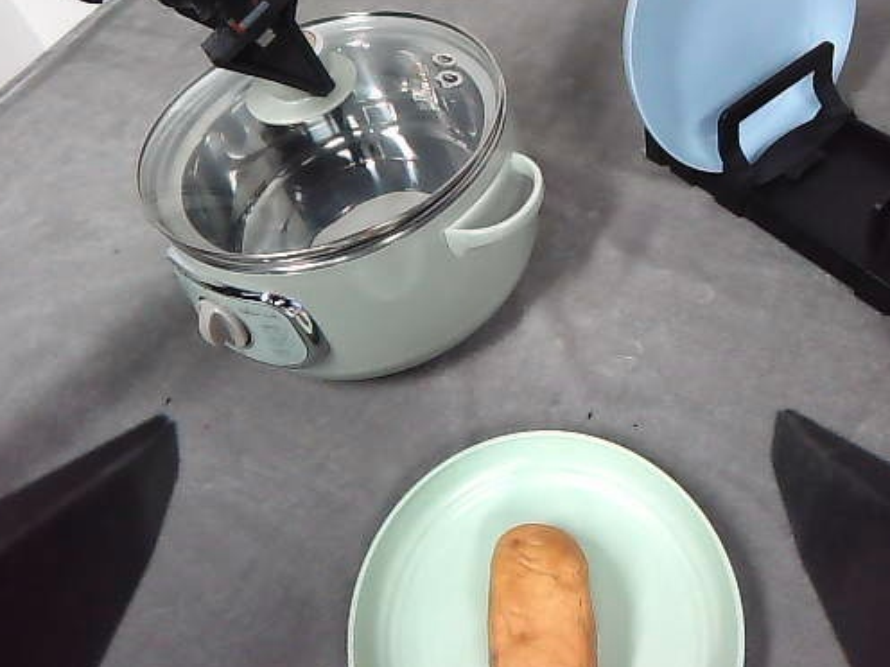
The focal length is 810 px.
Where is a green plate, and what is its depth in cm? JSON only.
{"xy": [664, 589], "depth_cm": 42.4}
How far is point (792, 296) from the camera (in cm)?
53.1
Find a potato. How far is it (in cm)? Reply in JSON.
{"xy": [540, 615], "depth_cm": 38.3}
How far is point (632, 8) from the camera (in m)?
0.511
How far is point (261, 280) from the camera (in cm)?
46.2
